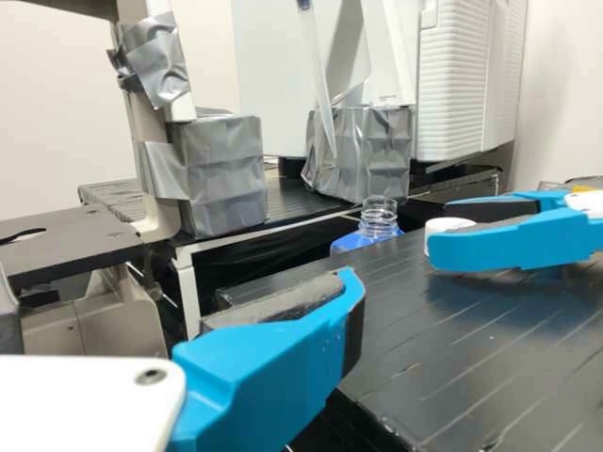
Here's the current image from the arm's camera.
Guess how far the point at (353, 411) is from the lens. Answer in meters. I'd estimate 0.175m.
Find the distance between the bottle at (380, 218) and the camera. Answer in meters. Around 0.404m.
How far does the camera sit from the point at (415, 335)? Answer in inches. Its depth is about 8.7in.
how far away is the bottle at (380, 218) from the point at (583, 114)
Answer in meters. Around 0.510m.
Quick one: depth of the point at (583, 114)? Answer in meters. Close to 0.685m.
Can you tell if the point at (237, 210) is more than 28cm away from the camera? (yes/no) Yes.
